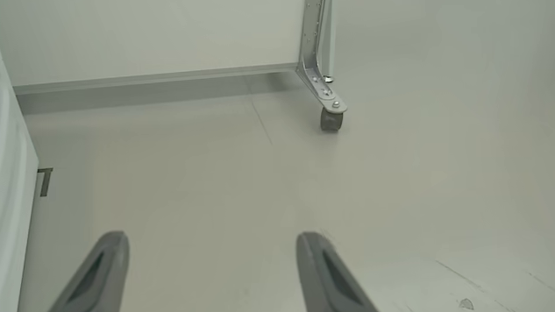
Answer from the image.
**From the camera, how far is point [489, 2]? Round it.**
181 cm

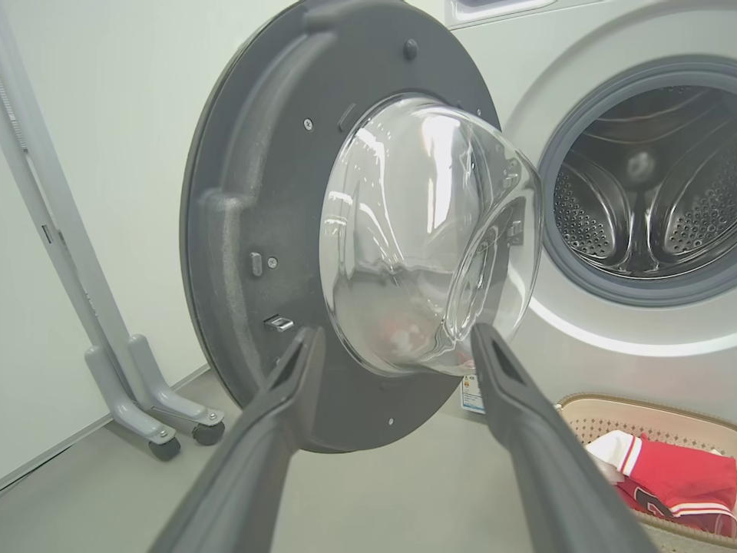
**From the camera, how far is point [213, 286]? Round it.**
21 cm

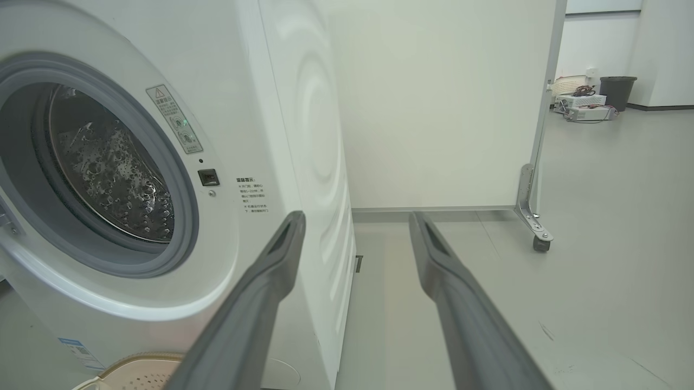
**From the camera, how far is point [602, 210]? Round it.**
100 cm

